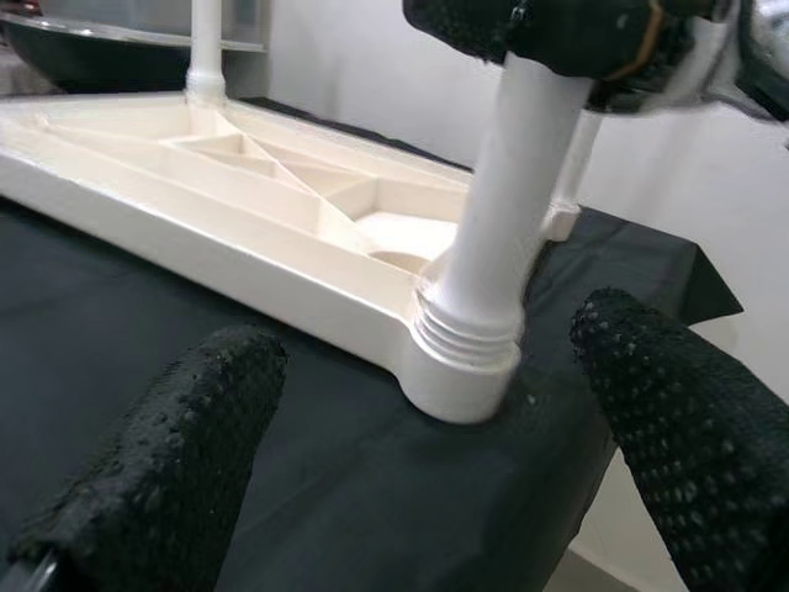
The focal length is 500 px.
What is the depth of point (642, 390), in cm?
7.7
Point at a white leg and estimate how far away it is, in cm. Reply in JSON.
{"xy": [461, 358], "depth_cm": 26.4}
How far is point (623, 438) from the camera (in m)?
0.08
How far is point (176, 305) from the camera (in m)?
0.30
